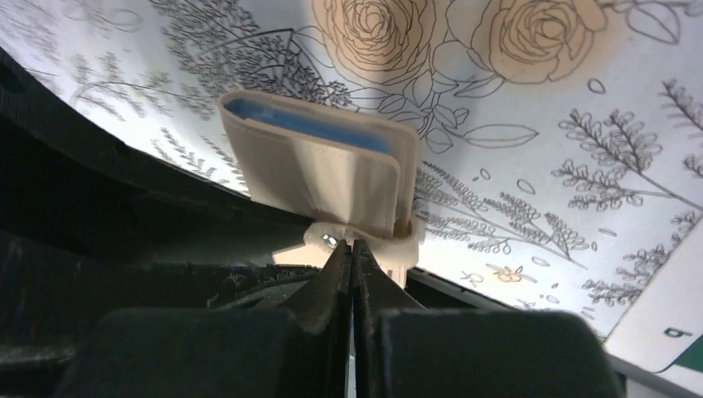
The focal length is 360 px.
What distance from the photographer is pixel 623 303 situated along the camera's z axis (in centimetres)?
13.0

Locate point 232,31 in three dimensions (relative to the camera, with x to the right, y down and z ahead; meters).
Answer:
(-0.043, -0.060, 0.124)

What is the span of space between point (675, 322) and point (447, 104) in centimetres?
11.2

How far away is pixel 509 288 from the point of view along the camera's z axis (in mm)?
153

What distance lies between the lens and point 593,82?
0.283ft

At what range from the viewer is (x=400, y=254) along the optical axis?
14.9cm

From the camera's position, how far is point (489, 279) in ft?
0.508

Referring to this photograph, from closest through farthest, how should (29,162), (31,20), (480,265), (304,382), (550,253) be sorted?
(304,382), (29,162), (550,253), (480,265), (31,20)

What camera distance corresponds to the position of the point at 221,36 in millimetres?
127

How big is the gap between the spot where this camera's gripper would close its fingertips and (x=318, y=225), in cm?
1.8

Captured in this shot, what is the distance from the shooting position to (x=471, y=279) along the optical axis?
0.160 meters

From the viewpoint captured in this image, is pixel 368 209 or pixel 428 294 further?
pixel 428 294

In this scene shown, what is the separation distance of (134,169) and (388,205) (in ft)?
0.274

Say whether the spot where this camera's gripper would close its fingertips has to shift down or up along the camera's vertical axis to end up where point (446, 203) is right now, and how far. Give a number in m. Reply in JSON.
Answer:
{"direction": "up", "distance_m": 0.018}

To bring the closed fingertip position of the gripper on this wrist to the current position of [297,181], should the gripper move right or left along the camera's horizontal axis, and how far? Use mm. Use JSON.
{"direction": "left", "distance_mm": 22}

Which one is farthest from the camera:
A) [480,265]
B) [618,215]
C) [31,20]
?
[31,20]

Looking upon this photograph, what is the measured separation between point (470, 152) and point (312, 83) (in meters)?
0.059

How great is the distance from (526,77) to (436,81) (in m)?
0.024

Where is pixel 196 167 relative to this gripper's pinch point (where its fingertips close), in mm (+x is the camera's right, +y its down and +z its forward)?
(-88, -39, 51)

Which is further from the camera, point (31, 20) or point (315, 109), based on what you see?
point (31, 20)

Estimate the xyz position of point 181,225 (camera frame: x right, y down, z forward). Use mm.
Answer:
(-59, 7, 121)

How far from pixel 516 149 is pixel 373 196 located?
0.167ft

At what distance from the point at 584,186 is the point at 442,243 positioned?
0.060 metres

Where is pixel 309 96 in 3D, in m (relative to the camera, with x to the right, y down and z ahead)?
(-0.016, -0.038, 0.129)

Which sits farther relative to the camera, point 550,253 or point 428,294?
point 428,294

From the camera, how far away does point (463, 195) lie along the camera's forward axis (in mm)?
129

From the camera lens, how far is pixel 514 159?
110mm
